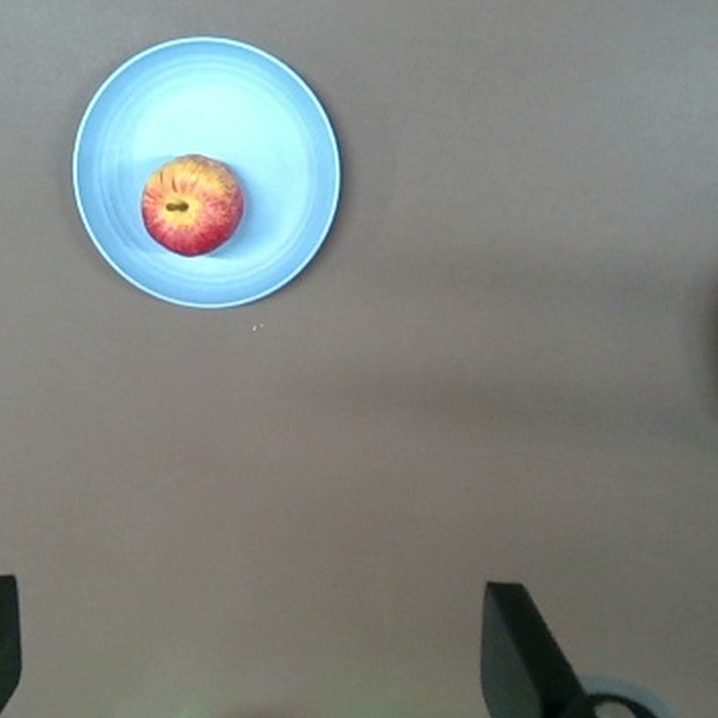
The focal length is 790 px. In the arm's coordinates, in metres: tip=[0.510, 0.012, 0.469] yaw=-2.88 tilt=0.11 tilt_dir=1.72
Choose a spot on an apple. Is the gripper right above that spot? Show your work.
Apple: at (195, 191)
Where the gripper would land: (296, 292)
Gap right in the picture ~ -0.067 m
Gap up in the picture ~ 0.082 m
Picture right, in the arm's axes = (cos(yaw), sin(yaw)) = (cos(-2.88), sin(-2.88)) = (-0.966, -0.259)
Picture up, in the arm's axes = (-sin(yaw), cos(yaw)) = (0.259, -0.966)
Move = gap right * picture right + gap up * picture up = -0.067 * (-0.966, -0.259) + 0.082 * (0.259, -0.966) = (0.086, -0.062) m
Target = tip + move = (0.510, 0.012) + (0.086, -0.062) = (0.596, -0.050) m
Length of the move = sqrt(0.086**2 + (-0.062)**2) = 0.106 m
Lined up (within 0.02 m)? 0.106 >= 0.02, so no
